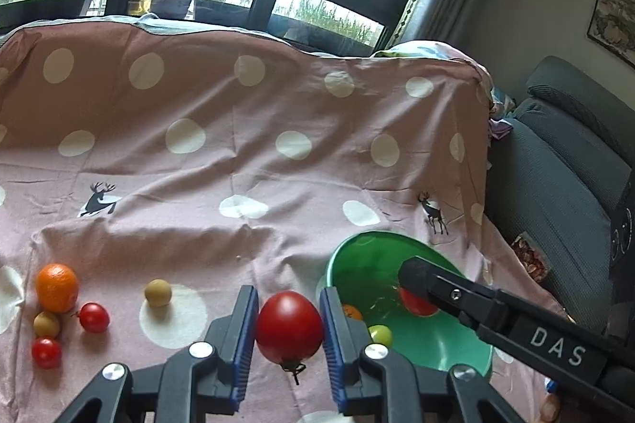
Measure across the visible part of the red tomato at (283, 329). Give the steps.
Physical size: about 2.5 cm
Endpoints: (258, 315), (317, 350)
Size in the image = sqrt((317 - 258)^2 + (350 - 315)^2) = 69 px
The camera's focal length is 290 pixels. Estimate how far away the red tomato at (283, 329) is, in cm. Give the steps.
Depth = focal length * physical size / size in the image = 290 * 2.5 / 69 = 10.5 cm
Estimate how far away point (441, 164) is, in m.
0.582
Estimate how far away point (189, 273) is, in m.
0.294
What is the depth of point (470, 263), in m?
0.508
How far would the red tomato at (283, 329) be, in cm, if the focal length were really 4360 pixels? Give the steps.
Depth = focal length * physical size / size in the image = 4360 * 2.5 / 69 = 158.0 cm
